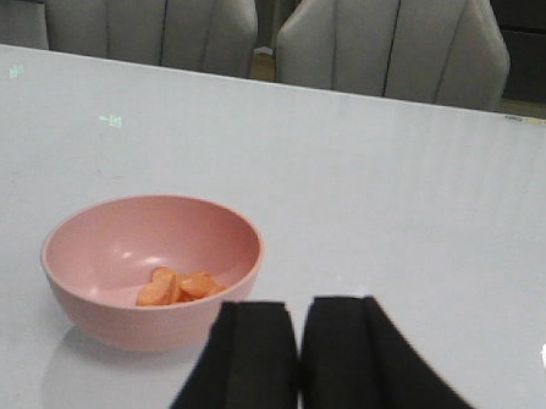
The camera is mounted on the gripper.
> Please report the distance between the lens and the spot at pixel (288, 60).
Roughly 123.5 centimetres
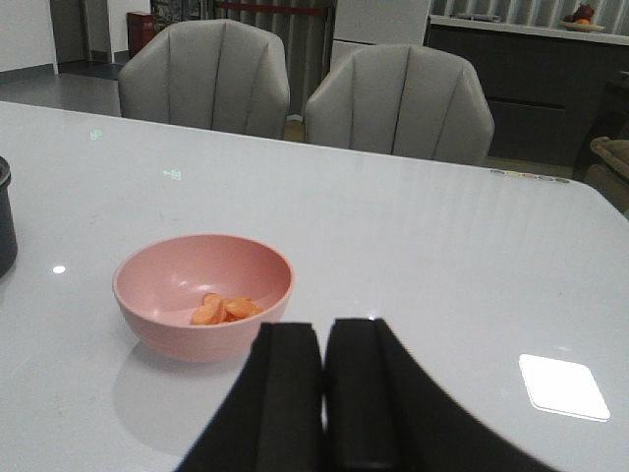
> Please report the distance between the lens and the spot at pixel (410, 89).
Roughly 129.1 centimetres
